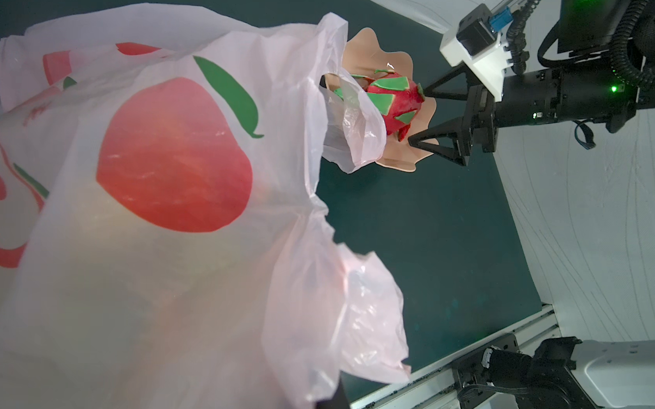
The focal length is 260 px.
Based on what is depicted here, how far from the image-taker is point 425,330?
1.450 ft

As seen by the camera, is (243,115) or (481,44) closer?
(243,115)

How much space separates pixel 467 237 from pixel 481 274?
0.247 ft

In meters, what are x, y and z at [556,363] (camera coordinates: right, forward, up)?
(0.317, 0.385, -0.207)

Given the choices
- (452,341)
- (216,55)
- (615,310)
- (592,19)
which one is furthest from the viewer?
(615,310)

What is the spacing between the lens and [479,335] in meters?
0.505

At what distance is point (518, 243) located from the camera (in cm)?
65.9

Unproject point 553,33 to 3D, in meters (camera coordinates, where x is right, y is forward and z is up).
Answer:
(0.239, 0.295, 0.171)

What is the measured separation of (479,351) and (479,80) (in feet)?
1.376

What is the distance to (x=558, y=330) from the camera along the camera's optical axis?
64.9 cm

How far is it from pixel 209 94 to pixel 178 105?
1.5 centimetres

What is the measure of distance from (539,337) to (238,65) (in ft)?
2.521

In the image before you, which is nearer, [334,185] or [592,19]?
[592,19]

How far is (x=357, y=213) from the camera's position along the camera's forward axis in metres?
0.424

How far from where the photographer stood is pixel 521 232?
0.696m

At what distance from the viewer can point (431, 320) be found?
1.488 feet

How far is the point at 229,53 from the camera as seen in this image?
12.9 centimetres

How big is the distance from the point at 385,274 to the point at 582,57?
0.350 m

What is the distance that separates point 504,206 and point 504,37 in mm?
497

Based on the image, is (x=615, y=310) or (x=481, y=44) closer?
(x=481, y=44)

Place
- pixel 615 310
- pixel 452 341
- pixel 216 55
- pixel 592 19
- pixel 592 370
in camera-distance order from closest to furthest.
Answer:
1. pixel 216 55
2. pixel 592 19
3. pixel 592 370
4. pixel 452 341
5. pixel 615 310

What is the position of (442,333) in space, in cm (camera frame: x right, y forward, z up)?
(19.5, 45.9, -20.6)

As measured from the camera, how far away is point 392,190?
47.7 cm
